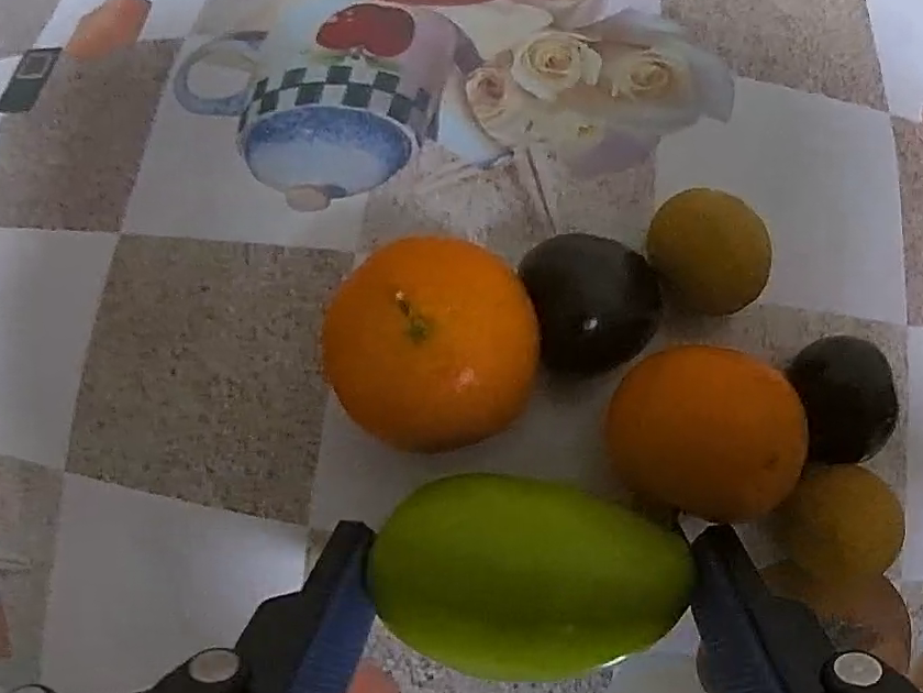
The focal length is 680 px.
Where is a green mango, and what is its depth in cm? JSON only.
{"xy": [506, 579], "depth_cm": 10.0}
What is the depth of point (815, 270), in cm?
14.8
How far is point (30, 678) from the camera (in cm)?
11.9
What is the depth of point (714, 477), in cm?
10.9
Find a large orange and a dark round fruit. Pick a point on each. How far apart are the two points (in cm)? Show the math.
Large orange: pixel (433, 330), depth ≈ 11.0 cm
Dark round fruit: pixel (598, 295), depth ≈ 12.5 cm
Gap in the image plane ≈ 2.9 cm
Depth gap = 12.5 − 11.0 = 1.5 cm
Distance = √(gap in the image plane² + depth gap²) = √(2.9² + 1.5²) = 3.3 cm
